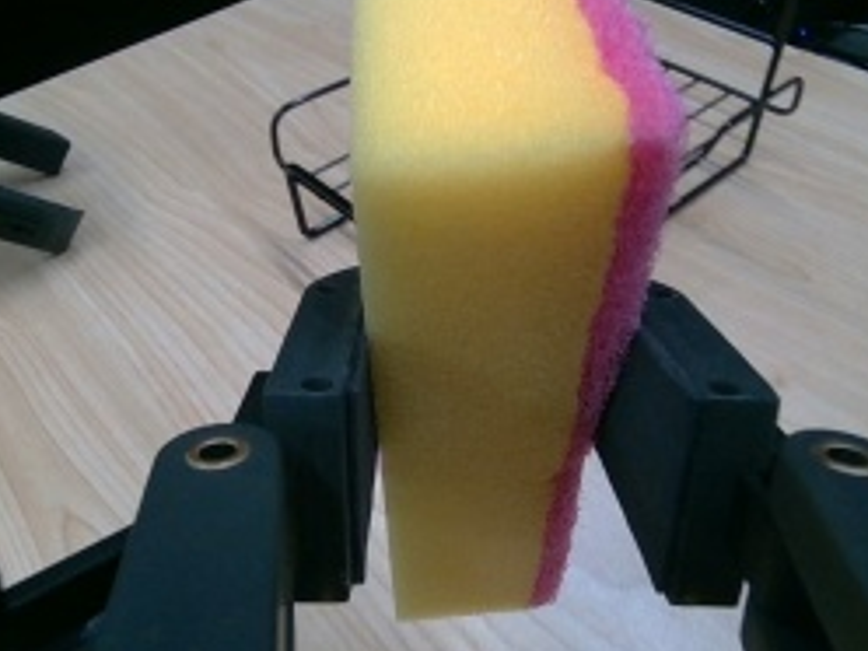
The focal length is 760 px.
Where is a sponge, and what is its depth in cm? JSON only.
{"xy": [516, 124], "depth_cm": 5.7}
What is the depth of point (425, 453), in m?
0.088
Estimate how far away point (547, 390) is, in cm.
7.9
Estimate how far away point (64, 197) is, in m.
0.402
